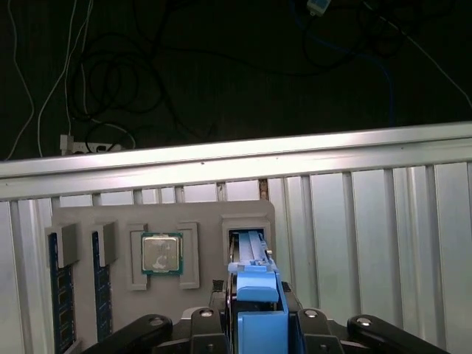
[request] To bring the disk toward the processor chip at [161, 253], should the gripper drag it rightward in the image?
(A) no
(B) yes
[reply] A
[request] To slide the disk horizontally in the image until it touches the processor chip at [161, 253], which way does the disk move, right or left?
(A) right
(B) left
[reply] B
